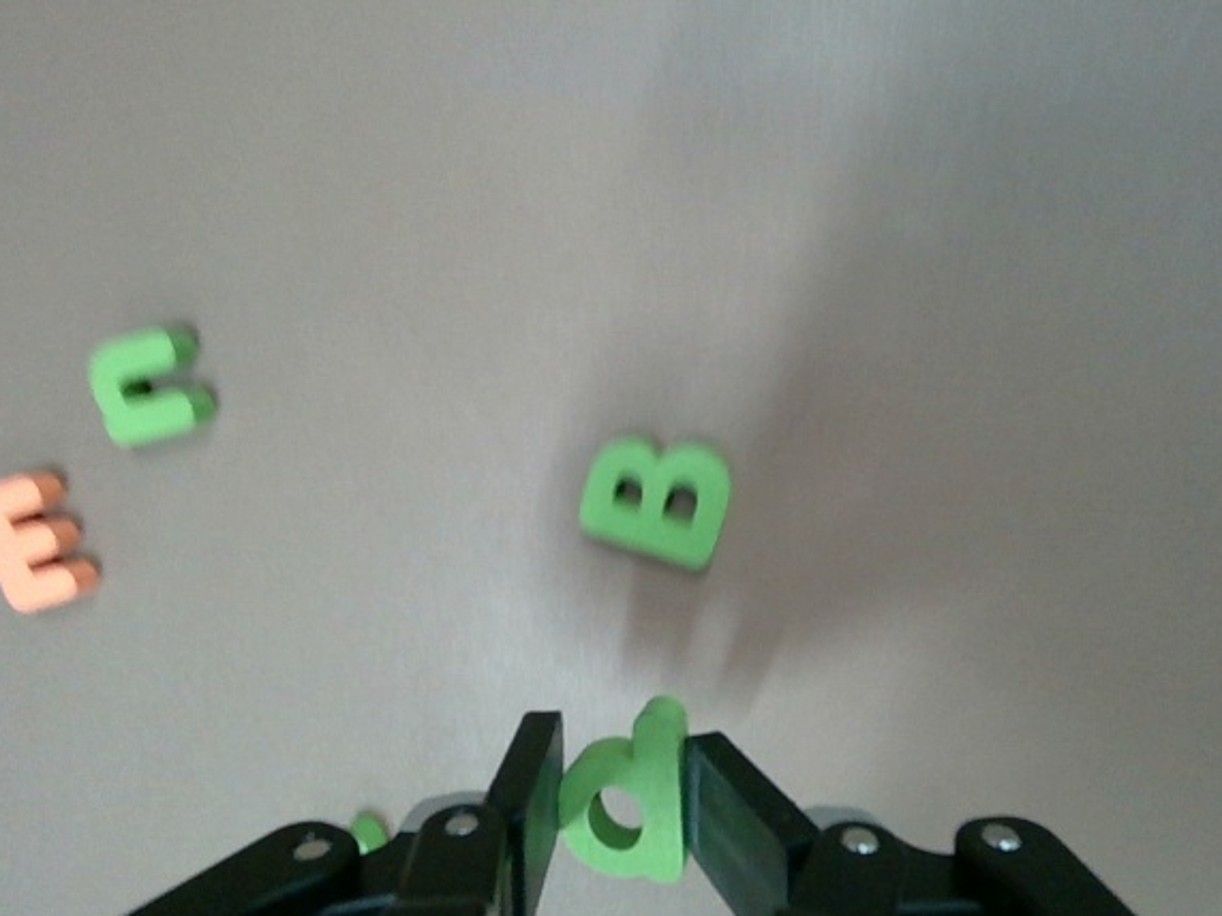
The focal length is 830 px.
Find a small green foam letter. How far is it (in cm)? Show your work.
Position in the image: (630, 493)
Opposite edges: (589, 473), (724, 516)
Apparent span = √((724 - 589)² + (516 - 473)²) = 142 px
Physical span ≈ 3.1 cm
Depth = focal length · physical span / apparent span = 830 · 3.1 / 142 = 18.1 cm
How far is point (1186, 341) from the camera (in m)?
0.17
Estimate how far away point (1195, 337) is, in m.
0.17
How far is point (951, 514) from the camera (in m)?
0.18
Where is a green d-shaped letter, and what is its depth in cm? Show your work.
Position in the image: (640, 767)
Opposite edges: (559, 789), (681, 789)
Apparent span = 681 - 559 = 122 px
Physical span ≈ 2.2 cm
Depth = focal length · physical span / apparent span = 830 · 2.2 / 122 = 15.0 cm
